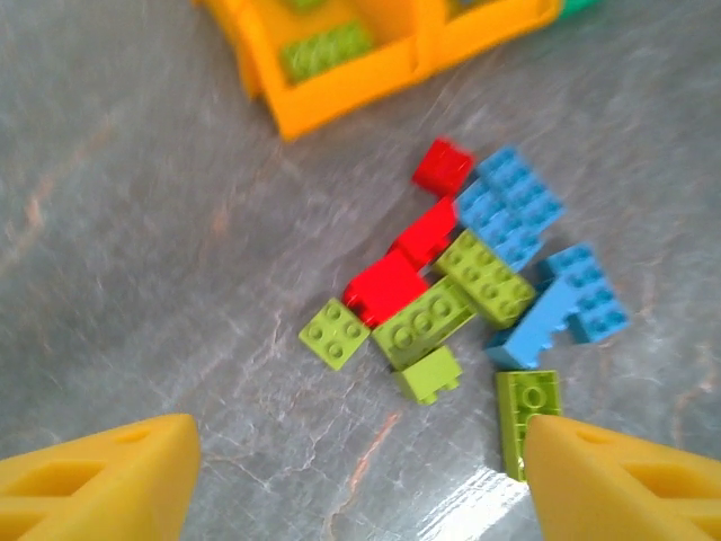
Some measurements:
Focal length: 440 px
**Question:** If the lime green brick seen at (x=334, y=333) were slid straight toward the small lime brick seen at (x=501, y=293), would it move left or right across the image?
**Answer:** right

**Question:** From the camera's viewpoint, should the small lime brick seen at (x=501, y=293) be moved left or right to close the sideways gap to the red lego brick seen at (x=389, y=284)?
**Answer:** left

